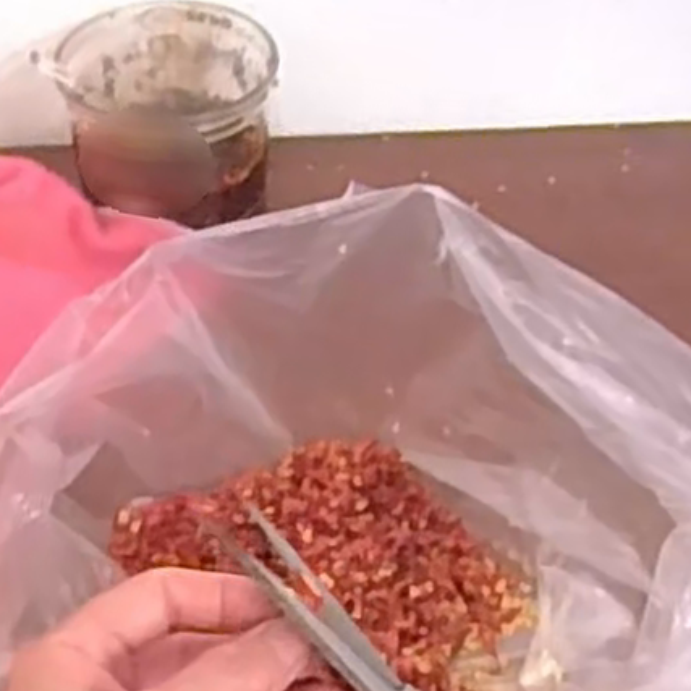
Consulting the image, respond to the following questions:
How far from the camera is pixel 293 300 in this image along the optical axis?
0.430m

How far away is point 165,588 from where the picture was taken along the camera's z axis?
0.337m

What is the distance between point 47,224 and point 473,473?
0.828ft

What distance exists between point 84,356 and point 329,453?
129mm

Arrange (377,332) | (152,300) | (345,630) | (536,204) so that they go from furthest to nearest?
(536,204), (377,332), (152,300), (345,630)

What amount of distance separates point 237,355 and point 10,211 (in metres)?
0.185

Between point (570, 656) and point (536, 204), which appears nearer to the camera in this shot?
point (570, 656)

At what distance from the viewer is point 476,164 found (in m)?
0.650

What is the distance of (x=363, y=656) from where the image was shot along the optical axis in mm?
335

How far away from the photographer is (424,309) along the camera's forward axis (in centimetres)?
44.3

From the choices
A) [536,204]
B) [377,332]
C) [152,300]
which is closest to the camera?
[152,300]

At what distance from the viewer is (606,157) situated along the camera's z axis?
0.665 meters

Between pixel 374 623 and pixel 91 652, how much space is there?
0.119 metres

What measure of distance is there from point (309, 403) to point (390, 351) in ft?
0.134

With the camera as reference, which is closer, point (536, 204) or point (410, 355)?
point (410, 355)

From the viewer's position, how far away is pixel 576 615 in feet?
1.401

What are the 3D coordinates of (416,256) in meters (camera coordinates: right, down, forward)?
(0.025, -0.031, 0.426)

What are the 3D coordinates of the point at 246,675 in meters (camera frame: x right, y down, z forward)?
(-0.026, 0.087, 0.311)

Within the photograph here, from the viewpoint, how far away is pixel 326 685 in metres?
0.332

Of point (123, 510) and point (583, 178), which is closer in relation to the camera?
point (123, 510)

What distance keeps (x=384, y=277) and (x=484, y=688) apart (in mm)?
149

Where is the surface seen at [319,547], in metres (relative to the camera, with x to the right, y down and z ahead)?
(-0.009, 0.072, 0.425)

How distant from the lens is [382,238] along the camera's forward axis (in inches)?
16.45
